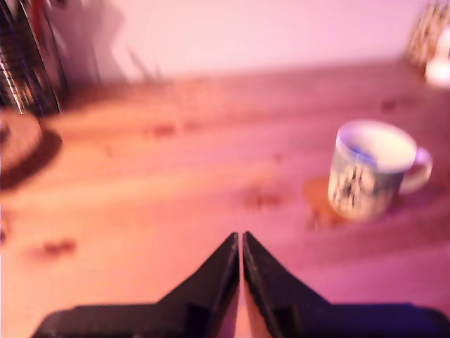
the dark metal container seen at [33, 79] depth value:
54 centimeters
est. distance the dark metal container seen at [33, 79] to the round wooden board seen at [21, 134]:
10 centimeters
